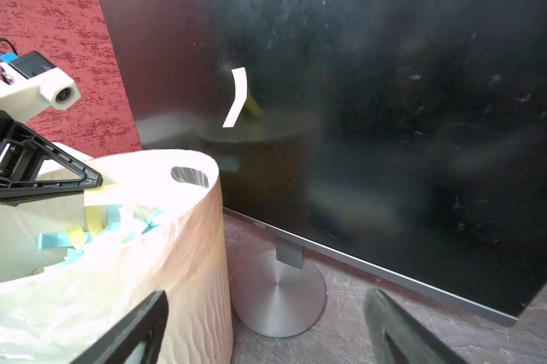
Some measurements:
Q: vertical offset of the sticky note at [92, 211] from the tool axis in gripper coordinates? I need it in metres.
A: down: 0.098 metres
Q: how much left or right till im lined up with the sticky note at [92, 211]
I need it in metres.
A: left: 0.274 metres
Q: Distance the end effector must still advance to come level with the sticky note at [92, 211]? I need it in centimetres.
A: 21.6 centimetres
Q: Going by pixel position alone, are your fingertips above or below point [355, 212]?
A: below
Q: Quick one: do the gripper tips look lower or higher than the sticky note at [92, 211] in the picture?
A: lower
